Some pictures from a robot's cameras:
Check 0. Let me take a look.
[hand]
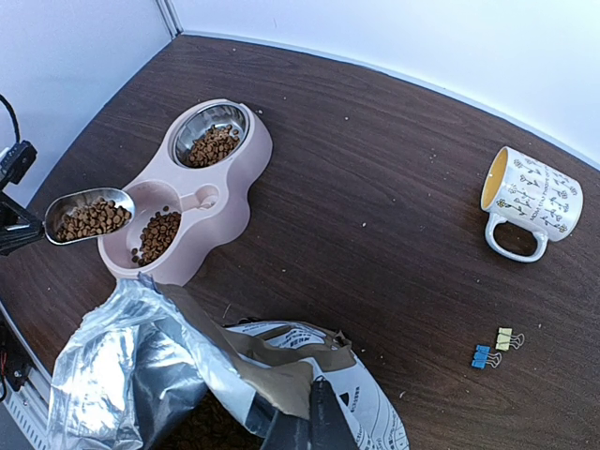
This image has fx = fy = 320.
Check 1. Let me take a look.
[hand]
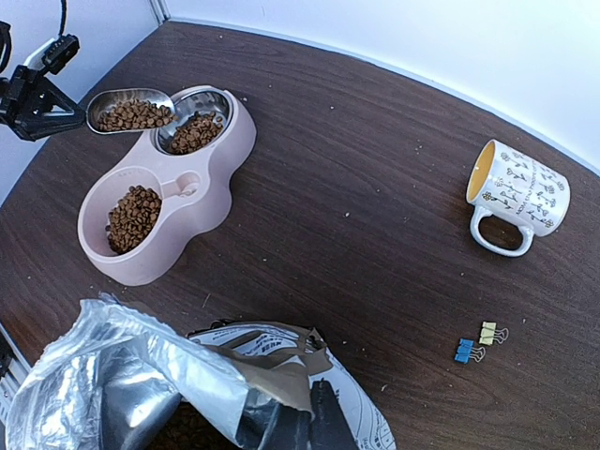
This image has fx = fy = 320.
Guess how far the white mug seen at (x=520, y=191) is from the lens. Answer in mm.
304
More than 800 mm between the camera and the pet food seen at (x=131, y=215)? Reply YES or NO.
NO
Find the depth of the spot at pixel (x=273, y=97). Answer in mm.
471
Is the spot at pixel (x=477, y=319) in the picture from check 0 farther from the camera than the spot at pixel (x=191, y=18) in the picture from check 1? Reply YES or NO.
NO
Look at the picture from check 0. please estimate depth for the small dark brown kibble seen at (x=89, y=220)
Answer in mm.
313
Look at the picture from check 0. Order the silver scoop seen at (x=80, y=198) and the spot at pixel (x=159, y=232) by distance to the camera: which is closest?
silver scoop seen at (x=80, y=198)
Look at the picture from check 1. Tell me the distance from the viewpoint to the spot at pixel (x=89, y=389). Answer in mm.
90
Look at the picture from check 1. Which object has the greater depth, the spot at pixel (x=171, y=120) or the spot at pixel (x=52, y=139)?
spot at pixel (x=52, y=139)
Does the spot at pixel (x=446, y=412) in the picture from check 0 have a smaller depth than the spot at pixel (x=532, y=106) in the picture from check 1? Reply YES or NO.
YES
